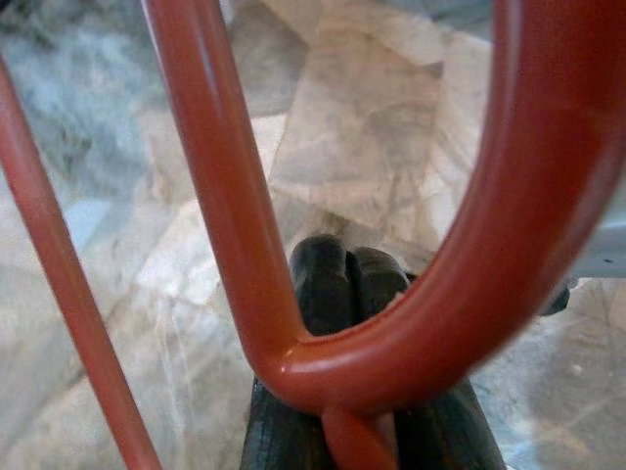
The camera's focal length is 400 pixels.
Prompt: What distance separates the spot at 358,267 from the camera? Use inches.
Response: ~3.1 inches.

Prompt: What's the z-distance of the spot at 439,186 from the camera? Use inches.
Response: ~32.6 inches.

Prompt: Of the spot at 386,114 and the spot at 449,236, which sits deeper in the scene?
Response: The spot at 386,114.

Prompt: How far from the camera would you say the spot at 297,145 is? Use inches.
Response: ~32.8 inches.

Prompt: Give the depth of the spot at 604,341 relative to the camera. Use inches.
Response: ~28.9 inches.

Prompt: What is the depth value of the spot at 387,199? Use inches.
Response: ~31.9 inches.

Prompt: how far is it the spot at 387,199 to the spot at 358,267
Use inches.
Response: ~29.5 inches.

